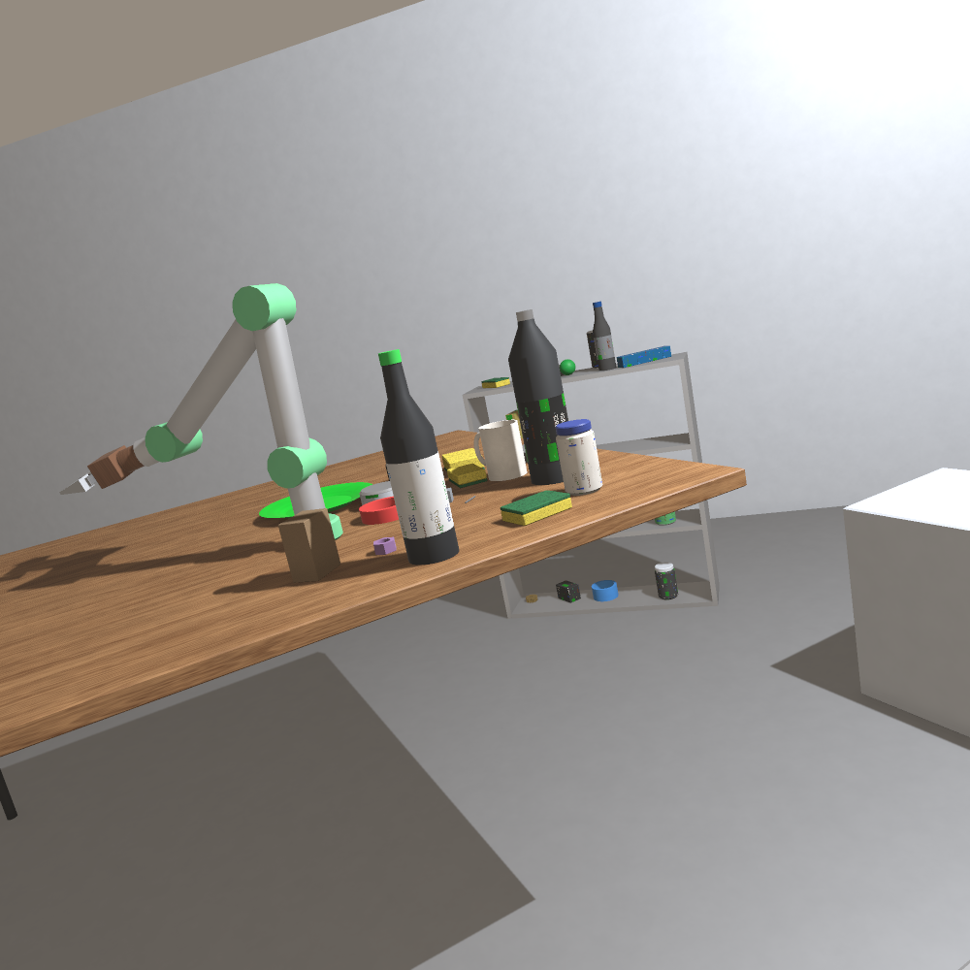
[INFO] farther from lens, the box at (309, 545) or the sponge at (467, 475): The sponge
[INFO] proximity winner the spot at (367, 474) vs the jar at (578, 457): The jar at (578, 457)
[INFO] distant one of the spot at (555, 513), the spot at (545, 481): The spot at (545, 481)
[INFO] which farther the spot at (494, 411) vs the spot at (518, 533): The spot at (494, 411)
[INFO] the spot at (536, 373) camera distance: 1.40 metres
